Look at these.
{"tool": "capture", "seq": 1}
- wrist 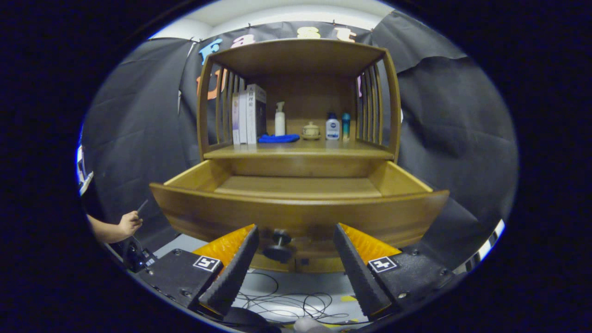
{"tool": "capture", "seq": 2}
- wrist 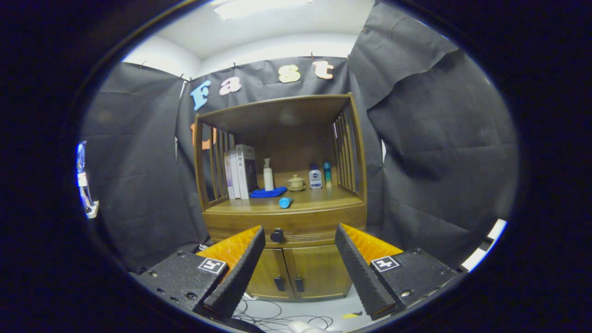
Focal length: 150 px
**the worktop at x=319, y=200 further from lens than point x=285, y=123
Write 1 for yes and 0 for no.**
0

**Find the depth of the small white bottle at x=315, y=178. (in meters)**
0.728 m

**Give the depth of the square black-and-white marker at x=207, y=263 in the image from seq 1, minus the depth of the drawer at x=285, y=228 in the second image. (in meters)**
-0.355 m

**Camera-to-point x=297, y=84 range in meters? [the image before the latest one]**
0.592 m

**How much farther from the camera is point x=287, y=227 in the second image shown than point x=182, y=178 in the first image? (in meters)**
0.167 m

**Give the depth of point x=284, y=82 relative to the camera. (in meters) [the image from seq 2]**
1.026 m

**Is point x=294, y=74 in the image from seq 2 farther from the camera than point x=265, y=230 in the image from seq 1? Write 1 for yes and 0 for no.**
1

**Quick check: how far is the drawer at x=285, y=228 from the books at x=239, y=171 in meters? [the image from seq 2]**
0.361 m

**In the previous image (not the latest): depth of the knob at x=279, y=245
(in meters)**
0.148 m

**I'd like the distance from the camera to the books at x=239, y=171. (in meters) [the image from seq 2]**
0.622 m

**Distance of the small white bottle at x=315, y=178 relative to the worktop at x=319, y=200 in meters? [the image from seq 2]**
0.217 m

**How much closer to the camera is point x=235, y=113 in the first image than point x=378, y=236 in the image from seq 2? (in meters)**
0.470 m

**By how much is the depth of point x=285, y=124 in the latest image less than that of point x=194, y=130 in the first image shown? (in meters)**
0.147 m

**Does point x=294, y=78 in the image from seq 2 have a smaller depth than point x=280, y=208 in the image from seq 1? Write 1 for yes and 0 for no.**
0

